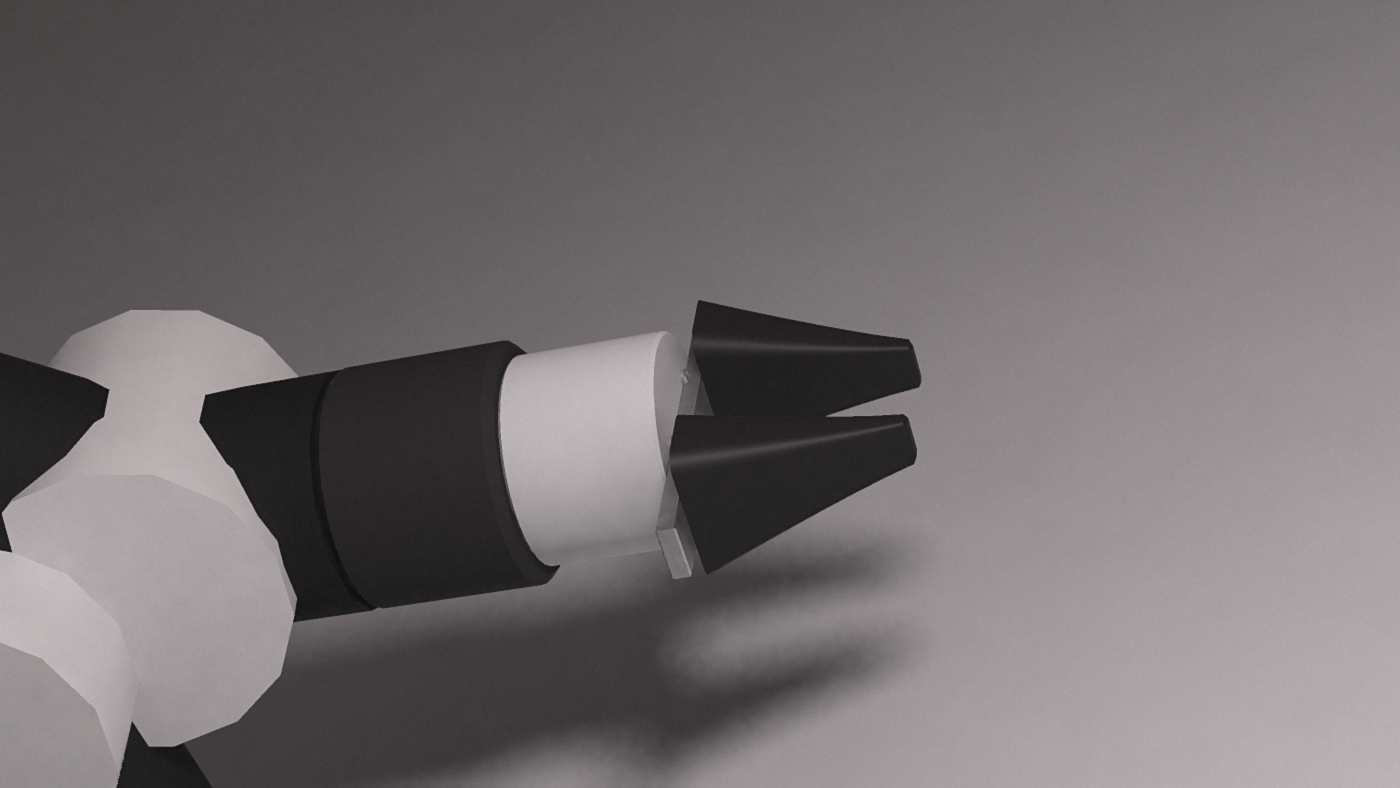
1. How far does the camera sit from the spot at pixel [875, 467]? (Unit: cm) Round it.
74 centimetres
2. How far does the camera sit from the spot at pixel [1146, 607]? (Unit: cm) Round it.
83 centimetres
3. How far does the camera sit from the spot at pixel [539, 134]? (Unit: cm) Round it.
140 centimetres
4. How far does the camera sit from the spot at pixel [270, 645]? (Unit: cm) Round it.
77 centimetres
